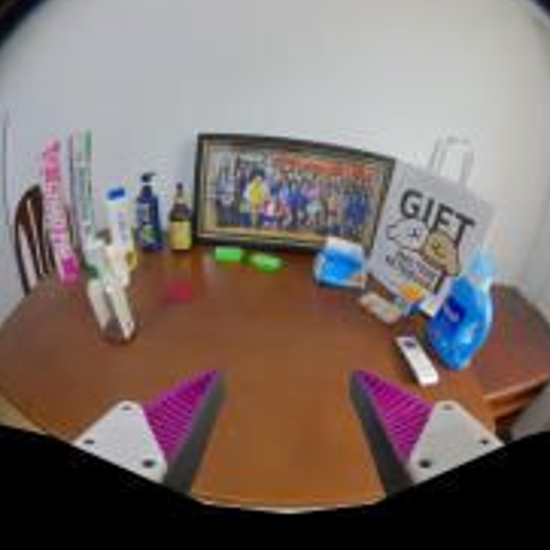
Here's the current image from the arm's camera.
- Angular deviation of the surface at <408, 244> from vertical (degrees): 3 deg
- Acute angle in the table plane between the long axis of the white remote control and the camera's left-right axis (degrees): 86 deg
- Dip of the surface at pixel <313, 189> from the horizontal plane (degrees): 80 deg
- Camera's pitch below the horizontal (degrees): 33 deg
